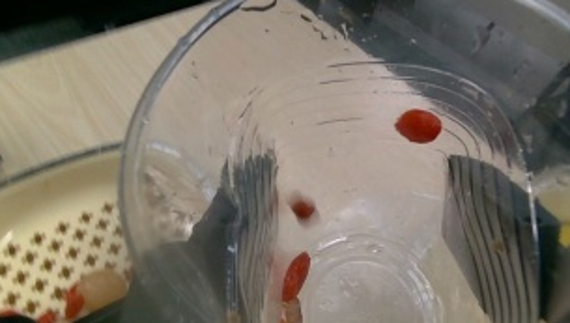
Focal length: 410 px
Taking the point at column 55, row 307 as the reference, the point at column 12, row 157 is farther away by 143 millimetres.
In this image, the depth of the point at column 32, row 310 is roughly 219 millimetres.
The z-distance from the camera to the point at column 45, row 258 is 233 millimetres.
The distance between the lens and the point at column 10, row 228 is 239 millimetres.
